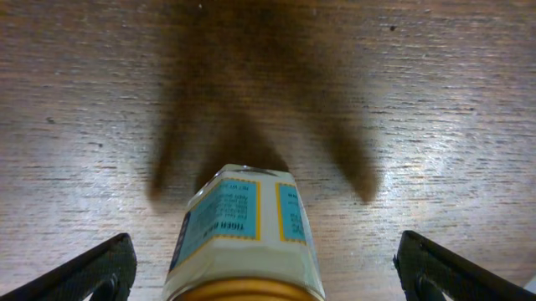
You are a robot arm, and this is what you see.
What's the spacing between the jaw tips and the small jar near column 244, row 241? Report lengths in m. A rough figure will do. 0.03
